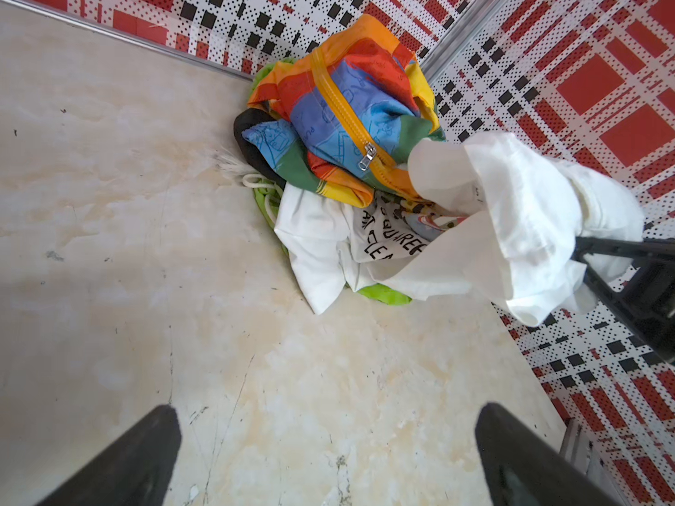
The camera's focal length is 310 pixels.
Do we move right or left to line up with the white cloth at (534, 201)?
Right
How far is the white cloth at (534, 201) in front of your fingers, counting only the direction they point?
135 millimeters
